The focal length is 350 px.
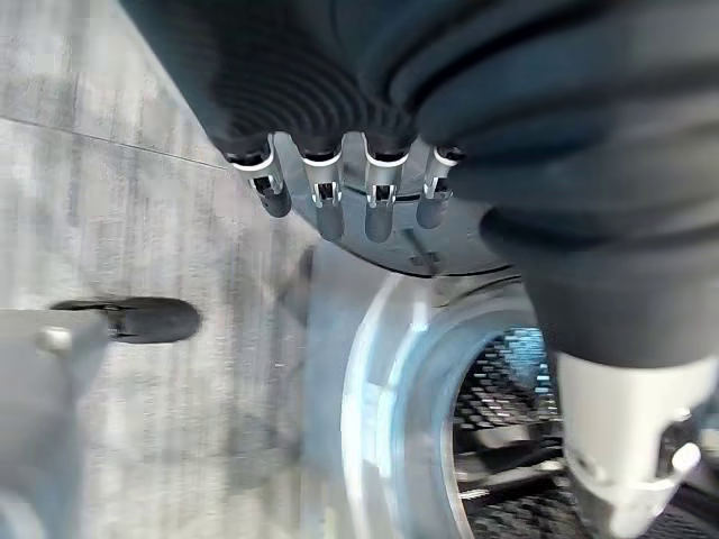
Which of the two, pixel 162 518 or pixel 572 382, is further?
pixel 162 518

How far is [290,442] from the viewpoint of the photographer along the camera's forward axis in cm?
59.4

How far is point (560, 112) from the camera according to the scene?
4.6 cm

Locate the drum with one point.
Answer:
(506,448)

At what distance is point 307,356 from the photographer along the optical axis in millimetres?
570

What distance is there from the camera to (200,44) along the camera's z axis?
0.200ft

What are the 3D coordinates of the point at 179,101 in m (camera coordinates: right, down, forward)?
(-0.271, -0.275, 0.511)

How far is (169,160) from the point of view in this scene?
1.658 feet

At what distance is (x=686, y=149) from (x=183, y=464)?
633 mm

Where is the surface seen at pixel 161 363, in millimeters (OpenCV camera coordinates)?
(-295, 104, 508)

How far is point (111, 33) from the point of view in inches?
18.56

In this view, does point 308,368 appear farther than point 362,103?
Yes

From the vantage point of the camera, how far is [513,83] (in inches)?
1.84

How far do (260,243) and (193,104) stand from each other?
50.7cm

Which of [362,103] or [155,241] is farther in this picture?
[155,241]

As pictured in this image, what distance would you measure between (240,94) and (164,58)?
1.4cm

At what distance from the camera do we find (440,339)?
1.126 ft

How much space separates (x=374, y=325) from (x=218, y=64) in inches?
14.47
